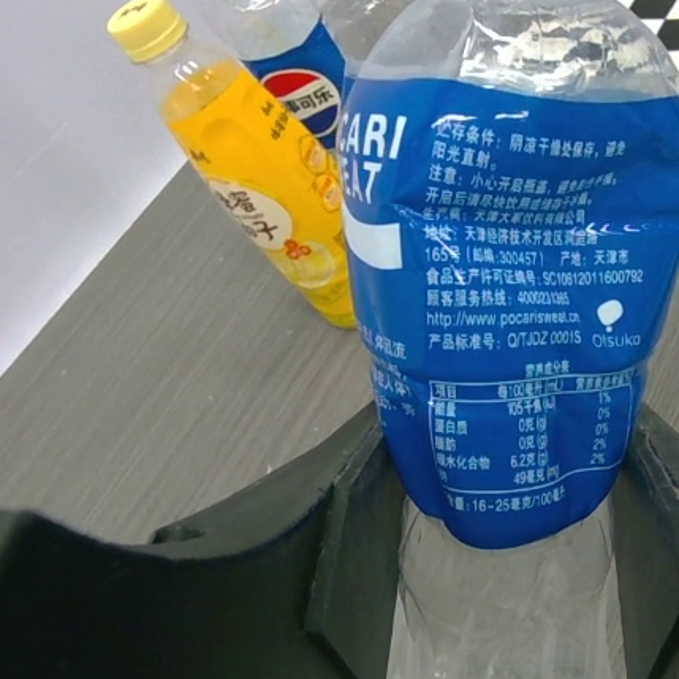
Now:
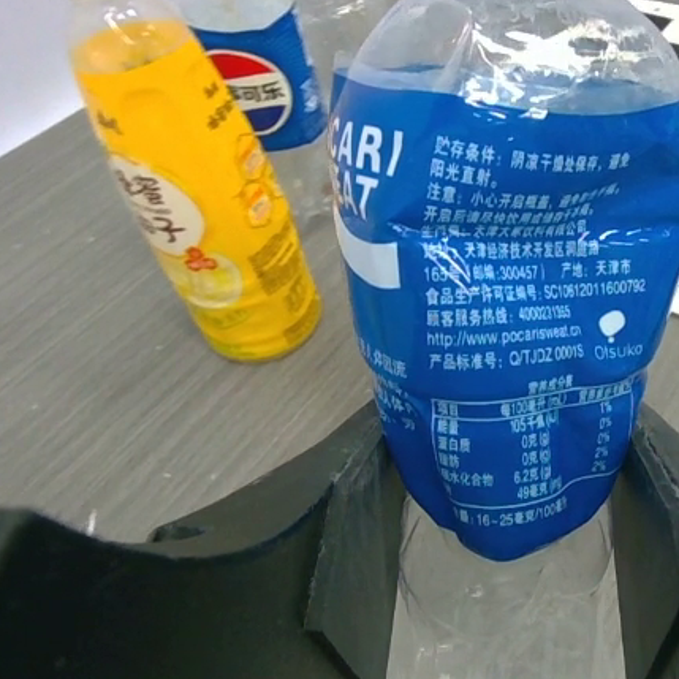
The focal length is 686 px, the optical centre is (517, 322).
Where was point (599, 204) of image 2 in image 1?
moved
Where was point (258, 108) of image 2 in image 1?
[317, 112]
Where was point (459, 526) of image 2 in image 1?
moved
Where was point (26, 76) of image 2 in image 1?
[144, 141]
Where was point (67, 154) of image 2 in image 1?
[189, 195]
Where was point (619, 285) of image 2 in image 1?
moved
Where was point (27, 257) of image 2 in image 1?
[179, 285]
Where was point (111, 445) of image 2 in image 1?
[271, 414]
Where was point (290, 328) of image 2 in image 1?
hidden
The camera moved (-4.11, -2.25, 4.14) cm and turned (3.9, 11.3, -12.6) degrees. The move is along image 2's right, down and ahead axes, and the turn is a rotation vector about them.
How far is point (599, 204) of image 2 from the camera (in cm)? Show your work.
In image 1: it moved, so can't triangulate
Depth: about 9.8 cm
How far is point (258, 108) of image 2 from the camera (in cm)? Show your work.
In image 1: (317, 112)
Lens distortion: small
Without the rotation = (317, 112) rotated by (-3.9, -11.3, 12.6) degrees = (217, 93)
Disparity in x = 217 - 258 = -41 px
Pixels from centre = 217 - 517 = -300 px
Depth = (focal length * move right - pixels from centre * move ahead) / disparity = (686 * (-4.11) - (-300) * 4.14) / (-41) = (-2819.46 - (-1242)) / (-41) = -1577.46 / (-41) = 38.5 cm
